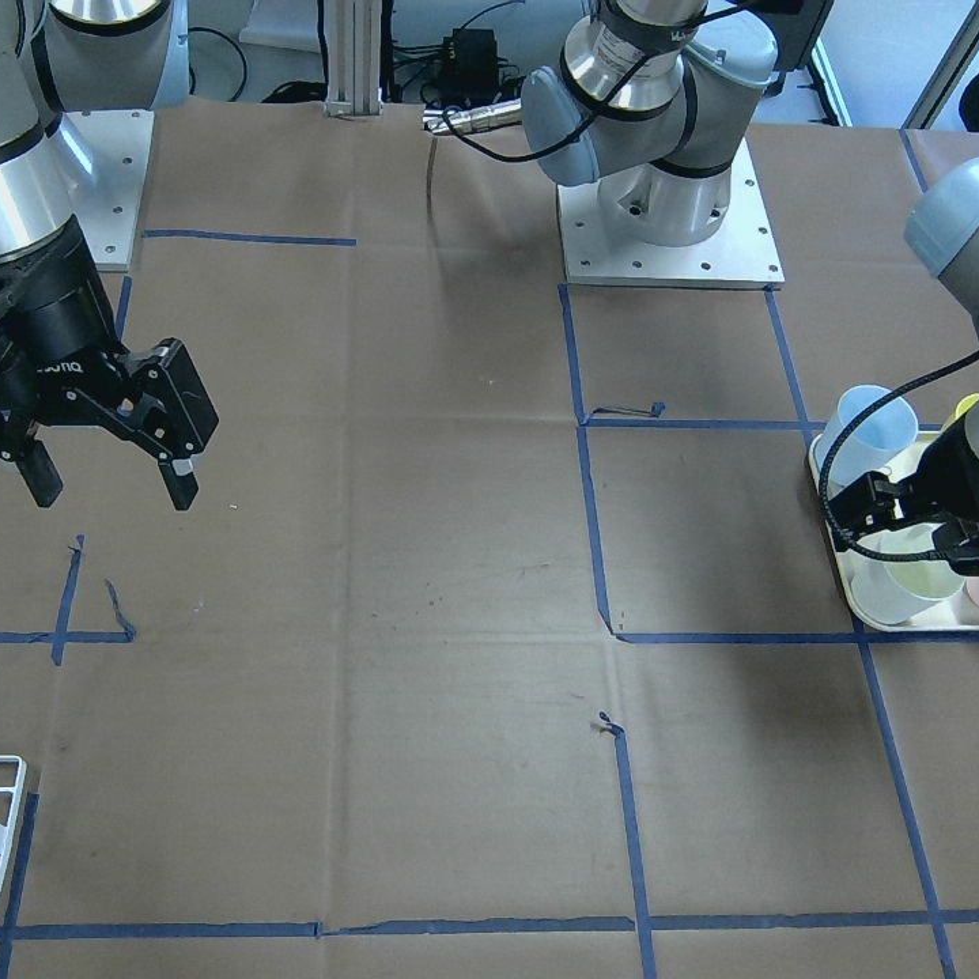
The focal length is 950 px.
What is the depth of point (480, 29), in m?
2.342
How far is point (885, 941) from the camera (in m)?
0.746
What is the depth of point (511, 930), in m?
0.741
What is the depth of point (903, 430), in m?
0.910
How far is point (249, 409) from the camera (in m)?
0.971
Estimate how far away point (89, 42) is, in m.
0.904
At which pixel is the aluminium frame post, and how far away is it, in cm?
(354, 26), 109.1 cm
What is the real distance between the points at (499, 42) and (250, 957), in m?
2.165
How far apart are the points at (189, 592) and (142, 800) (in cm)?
18.7
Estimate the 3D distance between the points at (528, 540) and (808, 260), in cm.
51.4
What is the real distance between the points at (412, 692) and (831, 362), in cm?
59.3
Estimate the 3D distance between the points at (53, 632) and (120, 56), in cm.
55.4
